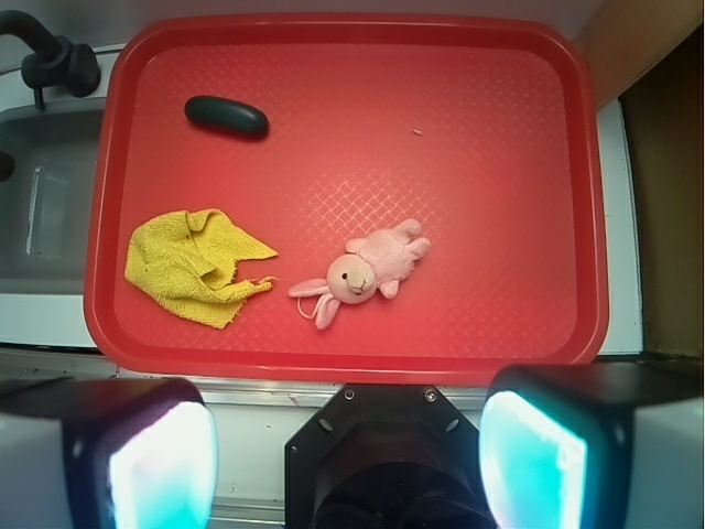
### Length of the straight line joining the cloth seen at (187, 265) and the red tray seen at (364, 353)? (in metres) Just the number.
0.156

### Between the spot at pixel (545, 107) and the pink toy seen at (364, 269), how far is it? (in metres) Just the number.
0.217

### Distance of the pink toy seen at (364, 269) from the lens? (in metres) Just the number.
0.276

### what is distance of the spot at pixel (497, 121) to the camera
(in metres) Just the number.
0.304

